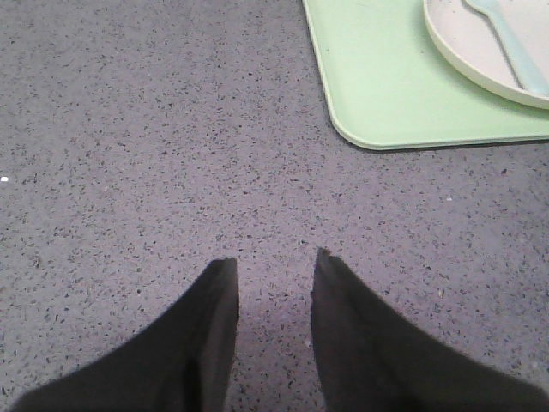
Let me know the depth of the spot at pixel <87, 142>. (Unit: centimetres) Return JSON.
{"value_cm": 31.0}

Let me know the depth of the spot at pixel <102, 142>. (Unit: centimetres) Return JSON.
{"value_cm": 31.0}

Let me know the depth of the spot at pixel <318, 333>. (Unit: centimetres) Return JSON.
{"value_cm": 11.2}

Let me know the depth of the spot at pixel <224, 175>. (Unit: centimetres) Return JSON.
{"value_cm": 30.0}

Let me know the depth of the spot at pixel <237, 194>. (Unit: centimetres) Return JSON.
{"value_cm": 29.2}

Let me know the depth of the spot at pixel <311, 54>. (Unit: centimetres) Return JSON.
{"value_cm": 37.3}

